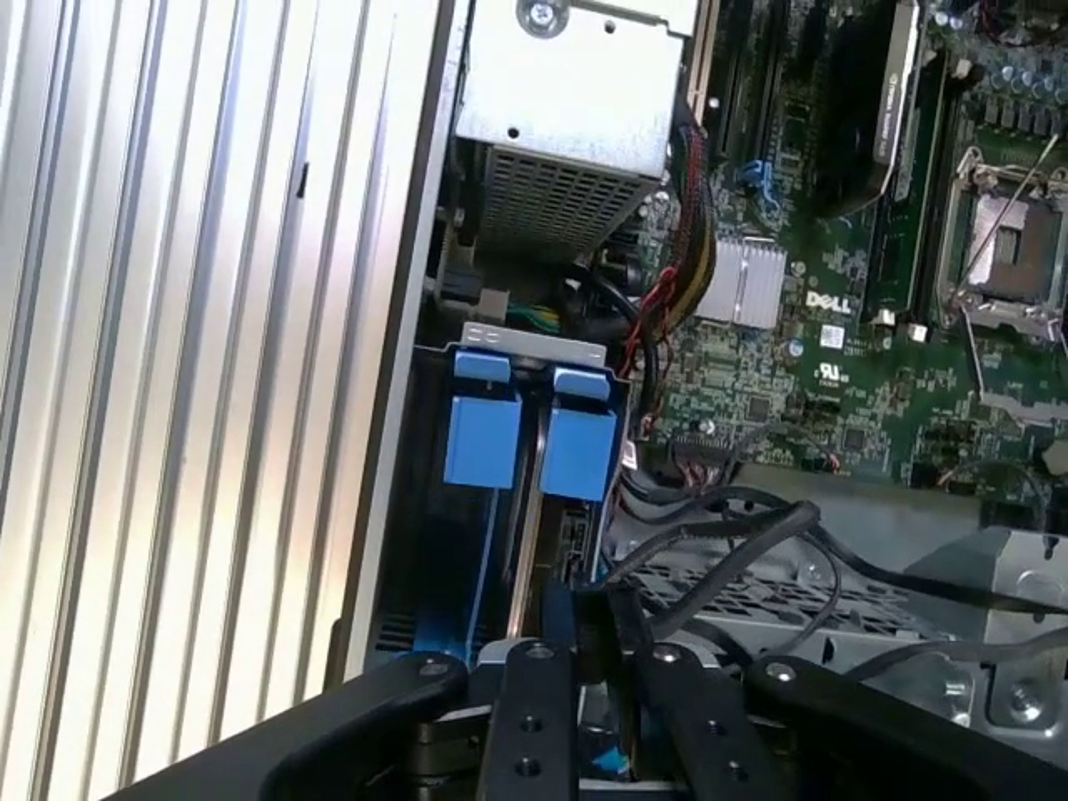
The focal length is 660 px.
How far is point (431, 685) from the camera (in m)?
0.10
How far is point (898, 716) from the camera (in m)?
0.09
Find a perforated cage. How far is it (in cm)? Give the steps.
Position in the image: (554, 209)
Opposite edges: (486, 197), (620, 224)
Size in pixels = sqrt((620 - 486)**2 + (224 - 197)**2) = 137 px
True size ~ 5.1 cm
Distance = focal length * true size / size in pixels = 660 * 5.1 / 137 = 24.6 cm
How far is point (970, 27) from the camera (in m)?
0.36
